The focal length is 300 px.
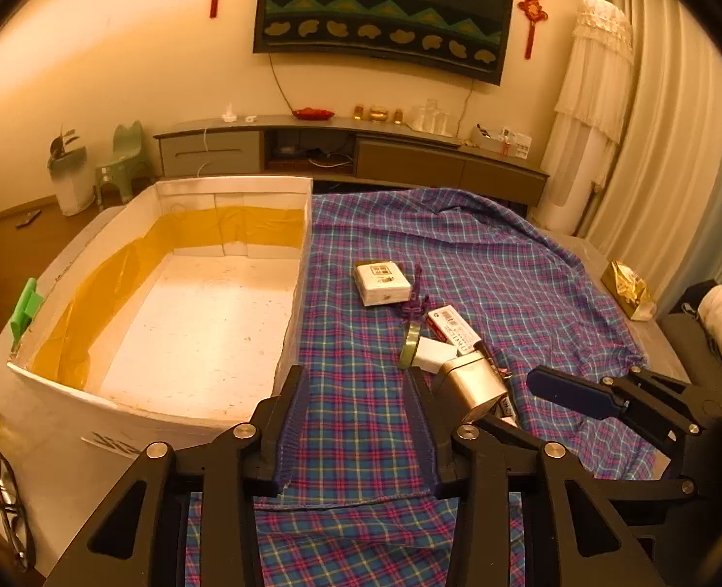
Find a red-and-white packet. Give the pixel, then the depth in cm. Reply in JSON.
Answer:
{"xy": [455, 330], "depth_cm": 33.0}

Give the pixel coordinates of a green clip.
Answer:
(27,308)

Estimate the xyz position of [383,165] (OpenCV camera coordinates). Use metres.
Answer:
(0.117, -0.663, 1.455)

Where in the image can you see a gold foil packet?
(629, 291)

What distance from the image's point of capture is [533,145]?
1.706 meters

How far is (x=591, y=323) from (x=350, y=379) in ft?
1.329

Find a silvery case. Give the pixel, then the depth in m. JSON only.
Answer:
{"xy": [474, 388], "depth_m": 0.238}

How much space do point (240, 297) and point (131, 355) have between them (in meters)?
0.154

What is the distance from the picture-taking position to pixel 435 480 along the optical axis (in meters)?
0.067

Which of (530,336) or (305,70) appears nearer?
(530,336)

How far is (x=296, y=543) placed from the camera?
162mm

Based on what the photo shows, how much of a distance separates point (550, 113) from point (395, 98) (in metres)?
1.152

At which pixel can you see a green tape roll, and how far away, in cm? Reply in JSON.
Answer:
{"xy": [408, 347], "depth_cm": 27.7}

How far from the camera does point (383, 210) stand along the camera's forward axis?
0.546m

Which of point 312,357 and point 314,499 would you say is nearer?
point 314,499

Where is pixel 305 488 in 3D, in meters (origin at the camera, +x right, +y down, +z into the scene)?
(-0.044, 0.158, 0.202)

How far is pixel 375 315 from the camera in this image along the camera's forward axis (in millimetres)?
358

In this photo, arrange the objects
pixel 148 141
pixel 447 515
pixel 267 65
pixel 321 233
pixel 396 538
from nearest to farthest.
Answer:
pixel 396 538 → pixel 447 515 → pixel 321 233 → pixel 267 65 → pixel 148 141

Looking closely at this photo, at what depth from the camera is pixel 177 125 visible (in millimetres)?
1360

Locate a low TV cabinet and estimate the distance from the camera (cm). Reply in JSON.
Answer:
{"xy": [357, 145], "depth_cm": 138.0}

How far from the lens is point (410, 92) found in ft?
4.895

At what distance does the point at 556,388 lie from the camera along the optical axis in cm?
13.2

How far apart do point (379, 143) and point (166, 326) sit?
1.375 m
